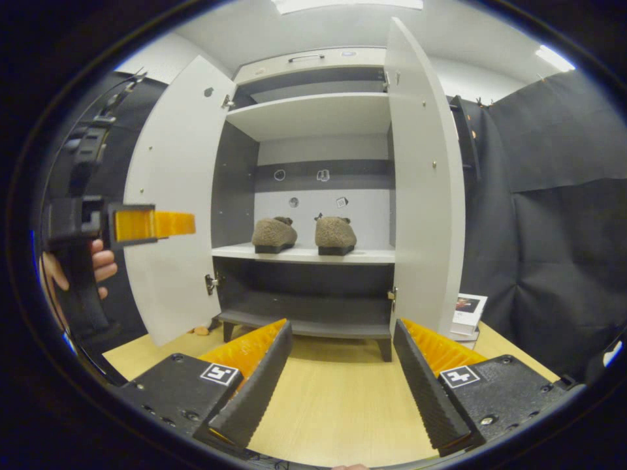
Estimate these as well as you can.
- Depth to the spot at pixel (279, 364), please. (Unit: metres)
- About 0.105 m.
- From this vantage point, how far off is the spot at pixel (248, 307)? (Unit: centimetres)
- About 55.4 cm.
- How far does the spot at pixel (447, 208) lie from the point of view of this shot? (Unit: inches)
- About 6.3 in.
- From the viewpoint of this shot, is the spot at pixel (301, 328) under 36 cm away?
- No.
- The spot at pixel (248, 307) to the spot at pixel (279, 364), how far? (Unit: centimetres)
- About 50.2 cm.
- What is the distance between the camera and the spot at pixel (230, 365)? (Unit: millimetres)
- About 82 mm.
